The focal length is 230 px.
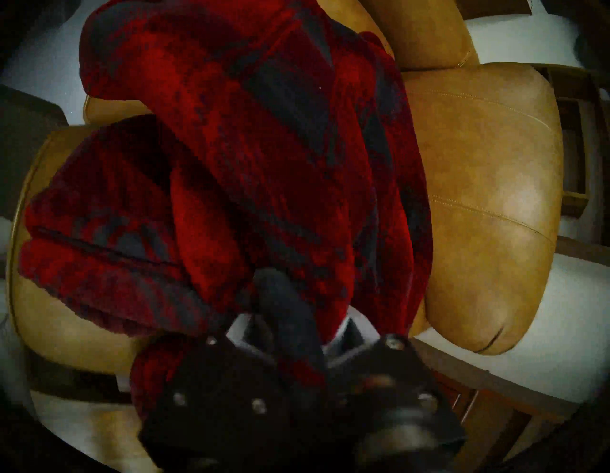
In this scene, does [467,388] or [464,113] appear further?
[467,388]

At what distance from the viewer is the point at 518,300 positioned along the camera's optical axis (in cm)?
41.7

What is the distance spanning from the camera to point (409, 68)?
60.4 centimetres

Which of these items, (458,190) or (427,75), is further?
(427,75)

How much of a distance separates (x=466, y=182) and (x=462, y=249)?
0.145 metres

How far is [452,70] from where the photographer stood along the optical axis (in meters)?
0.539

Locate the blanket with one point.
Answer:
[231, 164]

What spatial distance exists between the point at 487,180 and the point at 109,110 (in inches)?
26.74

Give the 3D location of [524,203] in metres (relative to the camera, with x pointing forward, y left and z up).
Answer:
(0.418, -0.475, 0.060)

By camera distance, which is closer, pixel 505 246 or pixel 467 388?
pixel 505 246

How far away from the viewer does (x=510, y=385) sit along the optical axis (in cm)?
89.9

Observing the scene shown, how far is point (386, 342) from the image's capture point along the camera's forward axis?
8.1 centimetres

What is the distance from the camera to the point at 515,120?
44.0 centimetres

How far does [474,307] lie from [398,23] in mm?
693

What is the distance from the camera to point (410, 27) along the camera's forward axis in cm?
47.5

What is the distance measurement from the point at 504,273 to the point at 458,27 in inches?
25.14

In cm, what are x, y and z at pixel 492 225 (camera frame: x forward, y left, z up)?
(43.7, -39.9, 1.4)

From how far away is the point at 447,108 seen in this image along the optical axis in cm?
50.6
